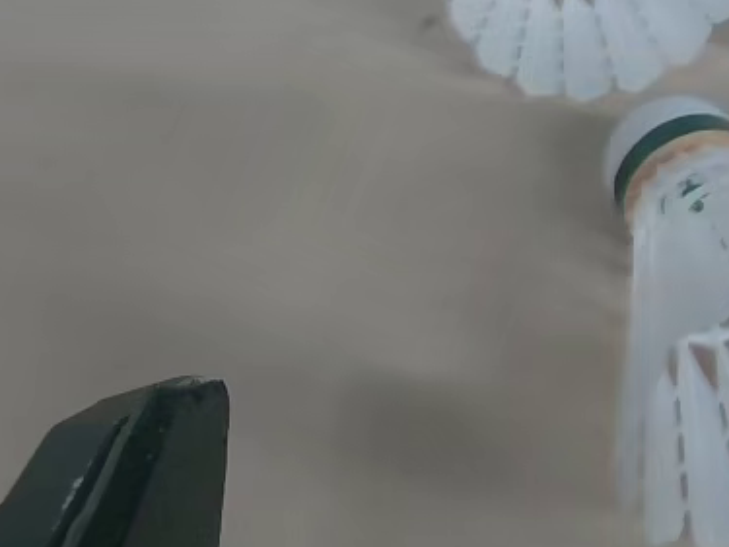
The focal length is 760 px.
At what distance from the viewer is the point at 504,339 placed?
0.14m

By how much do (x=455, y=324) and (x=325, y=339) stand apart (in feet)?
0.08

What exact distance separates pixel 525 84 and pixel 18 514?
14.6 centimetres

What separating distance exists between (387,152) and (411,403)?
2.51 inches

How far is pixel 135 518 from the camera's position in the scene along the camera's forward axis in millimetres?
65

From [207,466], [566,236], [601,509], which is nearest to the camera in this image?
[207,466]

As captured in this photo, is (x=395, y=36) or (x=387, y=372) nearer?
(x=387, y=372)

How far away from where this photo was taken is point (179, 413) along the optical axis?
80 millimetres

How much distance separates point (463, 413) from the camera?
0.13m

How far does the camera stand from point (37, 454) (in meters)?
0.07

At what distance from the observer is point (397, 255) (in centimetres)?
15.2

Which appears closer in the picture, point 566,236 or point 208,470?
point 208,470

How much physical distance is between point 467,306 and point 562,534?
0.05 meters

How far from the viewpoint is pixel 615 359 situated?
0.437 ft

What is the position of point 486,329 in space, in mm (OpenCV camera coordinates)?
(23, 10, 139)

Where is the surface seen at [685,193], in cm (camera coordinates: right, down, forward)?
(5.7, -1.4, 13.2)

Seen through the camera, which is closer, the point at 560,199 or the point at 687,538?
the point at 687,538

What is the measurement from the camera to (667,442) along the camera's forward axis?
0.392 ft

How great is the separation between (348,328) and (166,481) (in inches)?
2.76

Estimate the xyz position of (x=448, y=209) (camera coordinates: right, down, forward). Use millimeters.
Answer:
(17, -13, 158)

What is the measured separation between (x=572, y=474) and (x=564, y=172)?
0.07 meters

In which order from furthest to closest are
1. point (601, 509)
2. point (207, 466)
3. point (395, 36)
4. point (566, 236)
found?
point (395, 36), point (566, 236), point (601, 509), point (207, 466)

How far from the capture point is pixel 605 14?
0.553ft
